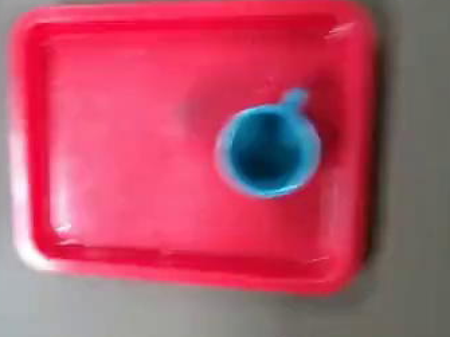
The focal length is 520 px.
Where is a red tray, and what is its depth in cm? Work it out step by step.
Position in the image: (125, 89)
Edges: (192, 2), (192, 282)
Apparent size = 282 - 2 = 280 px
Actual size ≈ 26.2 cm
Depth = focal length × actual size / apparent size = 520 × 26.2 / 280 = 48.7 cm
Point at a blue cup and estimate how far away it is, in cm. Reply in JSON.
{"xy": [269, 145], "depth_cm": 48.6}
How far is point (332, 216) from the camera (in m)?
0.485
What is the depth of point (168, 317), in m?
0.545
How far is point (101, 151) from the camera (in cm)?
53.4
